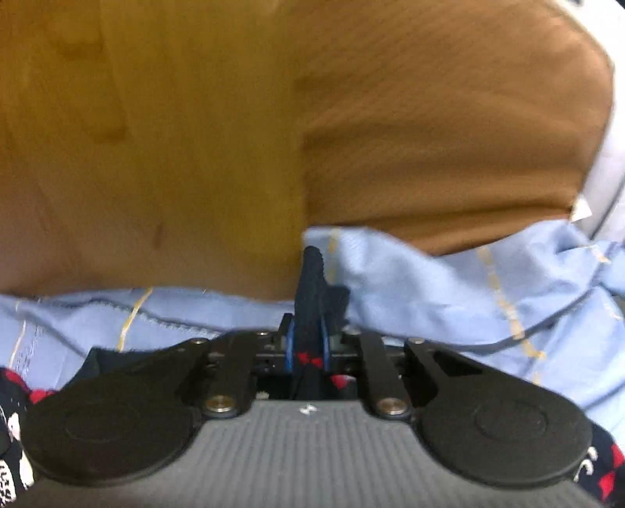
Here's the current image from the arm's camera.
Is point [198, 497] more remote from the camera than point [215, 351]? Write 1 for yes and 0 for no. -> 0
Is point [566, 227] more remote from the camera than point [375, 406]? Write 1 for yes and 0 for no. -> 1
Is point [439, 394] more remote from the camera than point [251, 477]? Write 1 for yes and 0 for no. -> 1
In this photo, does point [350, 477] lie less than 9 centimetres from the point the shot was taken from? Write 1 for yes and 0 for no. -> 1
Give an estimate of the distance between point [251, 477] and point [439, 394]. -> 4.9 centimetres
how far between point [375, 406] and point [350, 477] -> 2.2 centimetres
